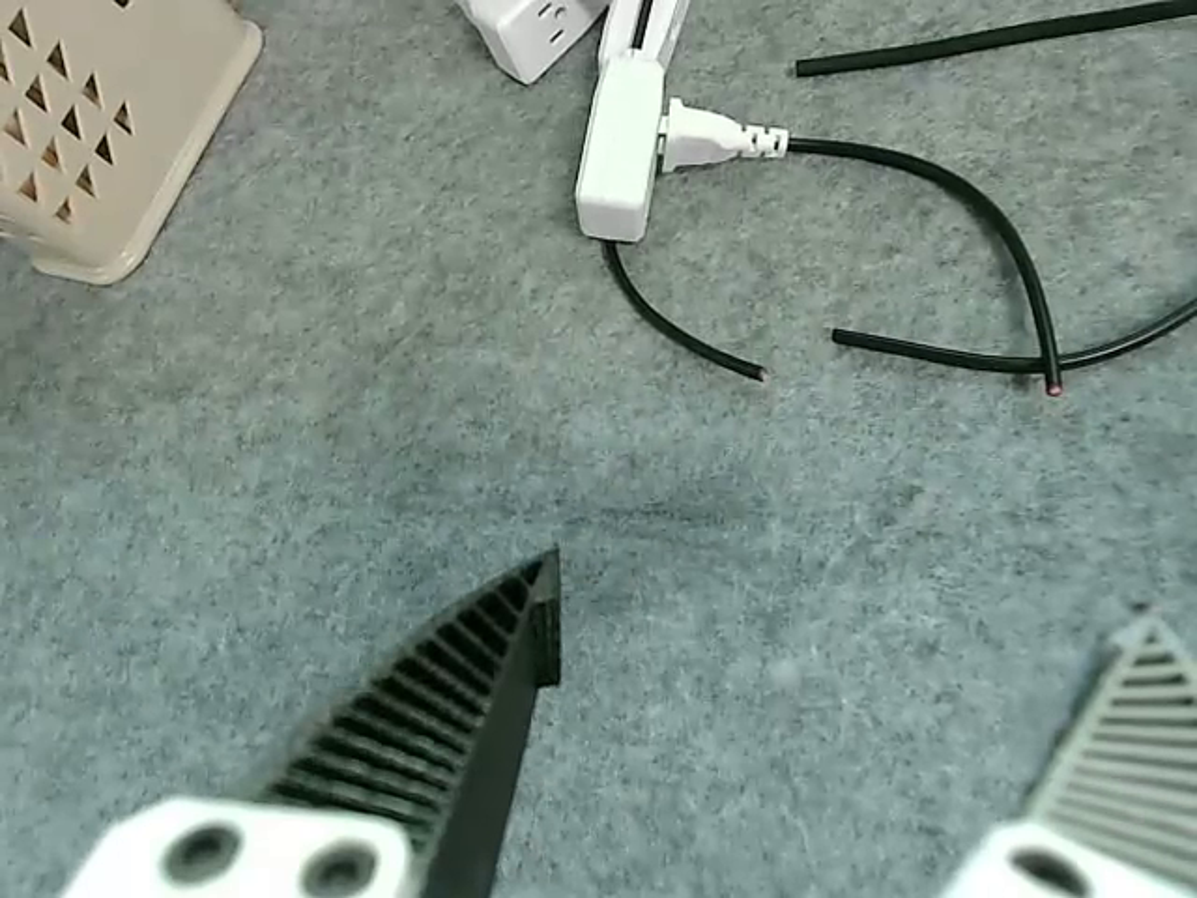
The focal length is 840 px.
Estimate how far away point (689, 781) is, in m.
0.204
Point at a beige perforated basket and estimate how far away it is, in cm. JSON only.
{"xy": [94, 131], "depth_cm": 32.8}
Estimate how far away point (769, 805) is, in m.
0.196
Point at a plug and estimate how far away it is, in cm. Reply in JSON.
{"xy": [709, 131], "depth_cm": 25.3}
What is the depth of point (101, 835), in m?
0.252
